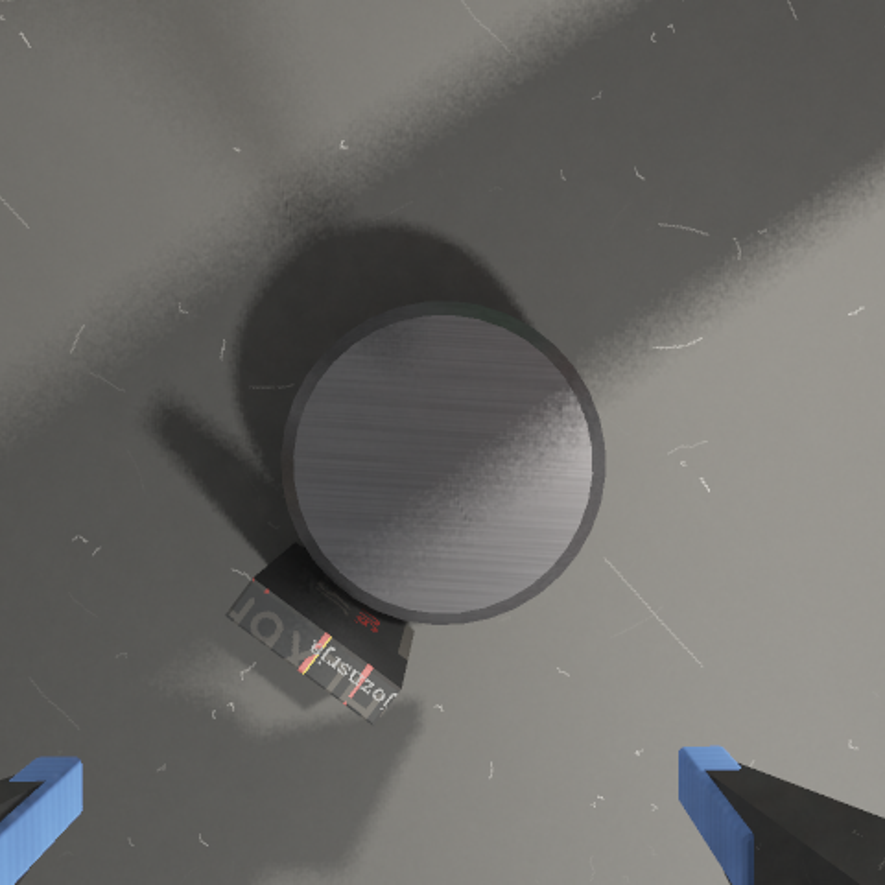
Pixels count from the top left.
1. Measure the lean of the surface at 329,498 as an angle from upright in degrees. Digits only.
90
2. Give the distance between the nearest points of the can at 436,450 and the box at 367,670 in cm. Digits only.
0.4
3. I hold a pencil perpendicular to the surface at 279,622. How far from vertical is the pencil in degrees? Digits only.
0
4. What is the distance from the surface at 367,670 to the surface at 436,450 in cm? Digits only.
5.7
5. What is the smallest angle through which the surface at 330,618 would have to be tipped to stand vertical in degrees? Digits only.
0
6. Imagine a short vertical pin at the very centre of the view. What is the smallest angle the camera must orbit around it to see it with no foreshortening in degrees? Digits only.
87
